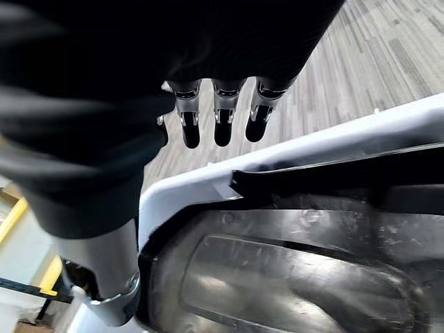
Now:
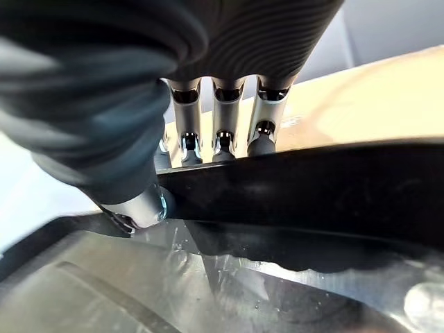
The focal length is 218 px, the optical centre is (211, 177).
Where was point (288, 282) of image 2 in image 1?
out of view
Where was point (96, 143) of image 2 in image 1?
on the gripper
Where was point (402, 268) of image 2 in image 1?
out of view
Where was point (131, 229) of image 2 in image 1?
on the gripper
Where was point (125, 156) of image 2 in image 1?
on the gripper
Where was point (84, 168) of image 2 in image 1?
on the gripper
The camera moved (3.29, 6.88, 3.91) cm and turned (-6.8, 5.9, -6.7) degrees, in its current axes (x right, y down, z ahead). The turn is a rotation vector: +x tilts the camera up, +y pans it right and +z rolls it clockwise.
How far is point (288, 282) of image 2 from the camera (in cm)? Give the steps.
Match in image 1: out of view, so can't triangulate
Depth by eye ≈ 12.7 cm
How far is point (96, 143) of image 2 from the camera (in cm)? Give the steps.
Match in image 1: it moves with the camera, so can't triangulate
Depth by eye ≈ 5.9 cm
